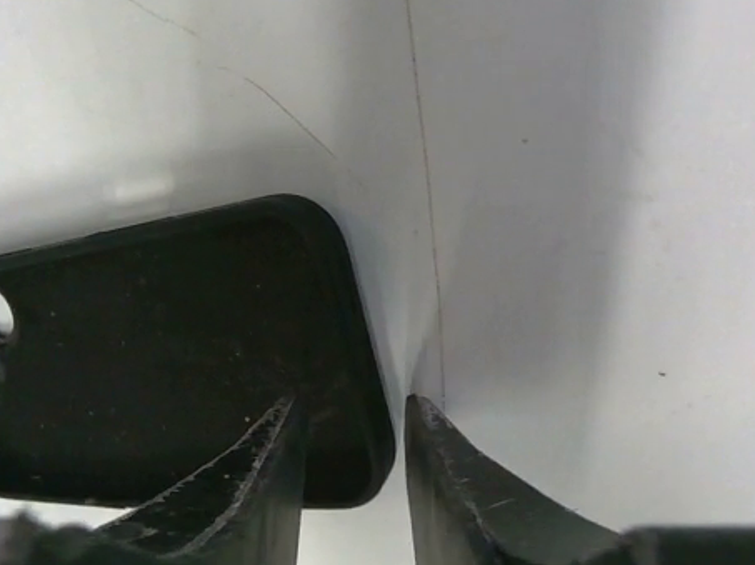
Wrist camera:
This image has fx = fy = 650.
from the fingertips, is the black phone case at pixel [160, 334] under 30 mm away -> No
